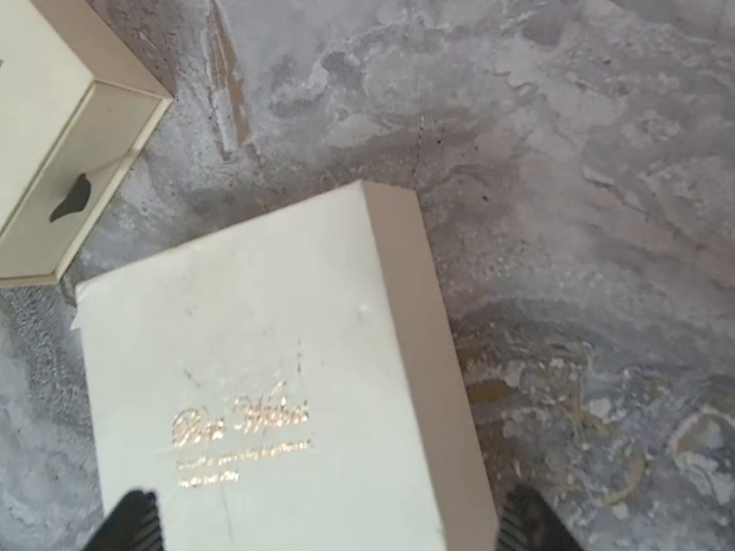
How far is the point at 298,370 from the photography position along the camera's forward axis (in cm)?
15.4

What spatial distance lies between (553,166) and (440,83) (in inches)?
1.45

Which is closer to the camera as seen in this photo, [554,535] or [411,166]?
[554,535]

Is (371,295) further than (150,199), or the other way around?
(150,199)

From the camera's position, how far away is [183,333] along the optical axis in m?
0.167

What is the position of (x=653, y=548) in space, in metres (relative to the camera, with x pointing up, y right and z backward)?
(-0.054, 0.062, -0.158)

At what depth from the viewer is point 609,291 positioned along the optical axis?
15.9 centimetres

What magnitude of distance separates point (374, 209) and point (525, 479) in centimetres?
7.2

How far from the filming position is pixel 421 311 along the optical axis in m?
0.160

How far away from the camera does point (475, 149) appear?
170mm

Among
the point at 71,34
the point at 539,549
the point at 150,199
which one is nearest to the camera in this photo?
the point at 539,549

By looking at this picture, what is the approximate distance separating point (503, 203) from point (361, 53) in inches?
2.26

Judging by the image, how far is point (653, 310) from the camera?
15.5 cm

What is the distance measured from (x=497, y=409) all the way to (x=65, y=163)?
0.466 ft

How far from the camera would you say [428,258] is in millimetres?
172

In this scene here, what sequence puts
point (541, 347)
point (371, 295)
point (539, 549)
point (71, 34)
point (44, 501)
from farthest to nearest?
point (44, 501)
point (71, 34)
point (541, 347)
point (371, 295)
point (539, 549)

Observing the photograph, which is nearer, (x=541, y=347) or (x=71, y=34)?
(x=541, y=347)

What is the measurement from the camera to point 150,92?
7.92 inches

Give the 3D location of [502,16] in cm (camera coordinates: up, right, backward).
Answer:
(6.4, 3.5, -16.5)

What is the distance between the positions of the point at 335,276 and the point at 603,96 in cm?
7.6

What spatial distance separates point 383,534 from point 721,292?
0.088 metres

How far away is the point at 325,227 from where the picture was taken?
0.489 ft

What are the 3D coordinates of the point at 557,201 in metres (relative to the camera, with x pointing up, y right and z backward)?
(0.018, 0.046, -0.162)
